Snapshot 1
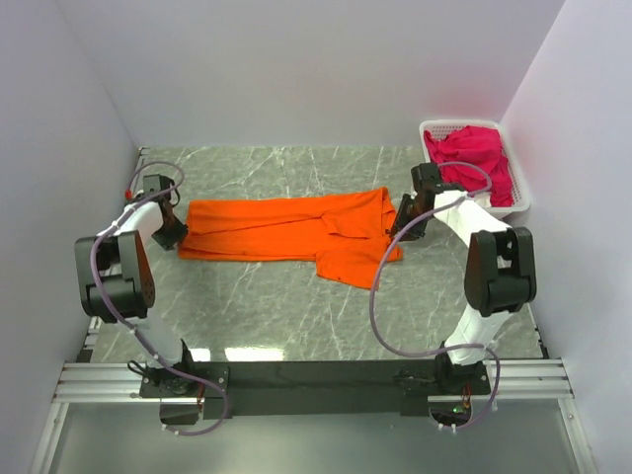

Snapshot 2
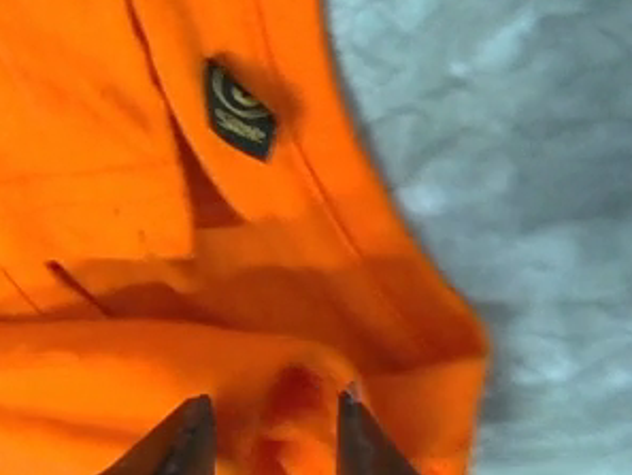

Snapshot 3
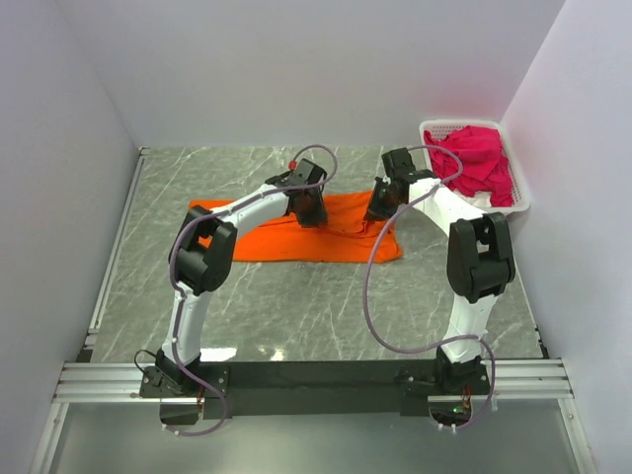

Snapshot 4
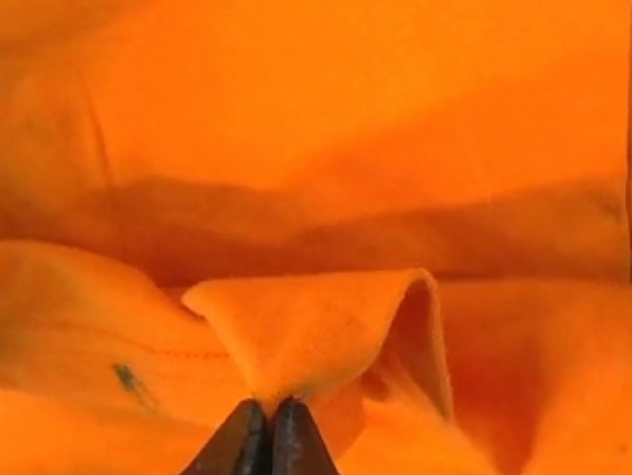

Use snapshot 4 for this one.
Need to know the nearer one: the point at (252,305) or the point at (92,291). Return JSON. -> {"result": "point at (252,305)"}
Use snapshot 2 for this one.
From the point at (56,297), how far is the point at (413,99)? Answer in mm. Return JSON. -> {"result_mm": 106}
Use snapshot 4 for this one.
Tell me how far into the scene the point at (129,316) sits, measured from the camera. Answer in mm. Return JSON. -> {"result_mm": 194}
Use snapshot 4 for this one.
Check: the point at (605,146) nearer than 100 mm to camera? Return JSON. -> {"result": false}
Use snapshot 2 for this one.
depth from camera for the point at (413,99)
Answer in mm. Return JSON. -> {"result_mm": 163}
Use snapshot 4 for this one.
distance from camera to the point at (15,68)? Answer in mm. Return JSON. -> {"result_mm": 215}
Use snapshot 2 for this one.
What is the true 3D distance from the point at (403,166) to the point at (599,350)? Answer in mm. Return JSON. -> {"result_mm": 58}
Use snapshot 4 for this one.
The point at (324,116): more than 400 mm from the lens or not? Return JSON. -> {"result": false}
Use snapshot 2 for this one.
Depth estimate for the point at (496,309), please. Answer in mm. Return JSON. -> {"result_mm": 181}
